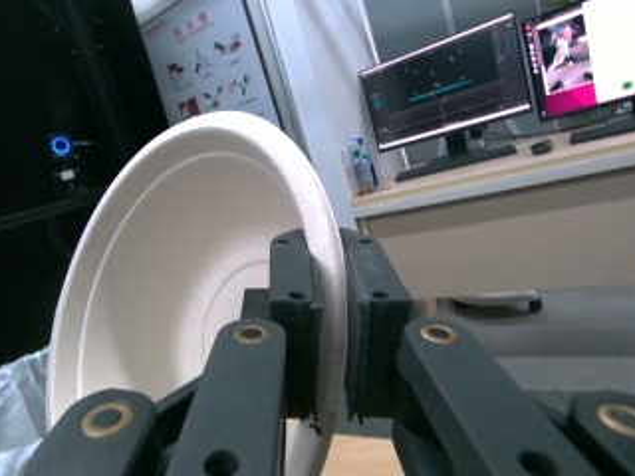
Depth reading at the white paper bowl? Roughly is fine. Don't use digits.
Two hundred three millimetres.
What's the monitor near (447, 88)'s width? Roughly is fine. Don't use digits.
Three hundred fifty-nine millimetres.
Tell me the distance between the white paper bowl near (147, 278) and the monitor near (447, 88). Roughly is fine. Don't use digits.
One thousand seven hundred thirty millimetres.
